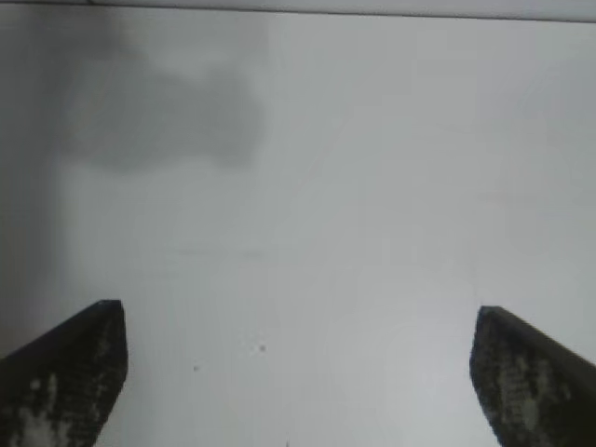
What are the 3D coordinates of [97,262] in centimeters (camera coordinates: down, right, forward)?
(3.3, -13.7, 32.3)

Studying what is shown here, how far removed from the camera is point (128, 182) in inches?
12.78

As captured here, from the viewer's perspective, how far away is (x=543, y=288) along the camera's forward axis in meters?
0.33

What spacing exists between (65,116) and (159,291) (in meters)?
0.13

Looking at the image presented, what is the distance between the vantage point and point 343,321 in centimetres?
32.4

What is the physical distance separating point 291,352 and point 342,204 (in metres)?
0.11

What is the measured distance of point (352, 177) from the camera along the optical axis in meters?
0.33

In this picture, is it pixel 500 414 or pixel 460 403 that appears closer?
pixel 500 414

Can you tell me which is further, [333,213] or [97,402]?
[333,213]

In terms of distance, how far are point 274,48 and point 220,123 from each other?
0.06 meters

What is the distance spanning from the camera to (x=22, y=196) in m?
0.32

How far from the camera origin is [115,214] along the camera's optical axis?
324 millimetres

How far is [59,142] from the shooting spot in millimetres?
325

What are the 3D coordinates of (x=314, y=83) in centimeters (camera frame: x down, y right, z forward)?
(-8.9, 0.9, 32.7)

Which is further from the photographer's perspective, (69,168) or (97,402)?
(69,168)

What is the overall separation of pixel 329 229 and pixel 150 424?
17.6cm

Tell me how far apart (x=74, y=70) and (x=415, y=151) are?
238 millimetres

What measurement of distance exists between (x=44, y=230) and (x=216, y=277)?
0.392ft

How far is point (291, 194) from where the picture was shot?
32.5 centimetres

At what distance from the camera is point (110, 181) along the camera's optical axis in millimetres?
325

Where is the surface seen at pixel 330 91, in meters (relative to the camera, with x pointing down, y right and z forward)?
(-0.083, 0.020, 0.327)
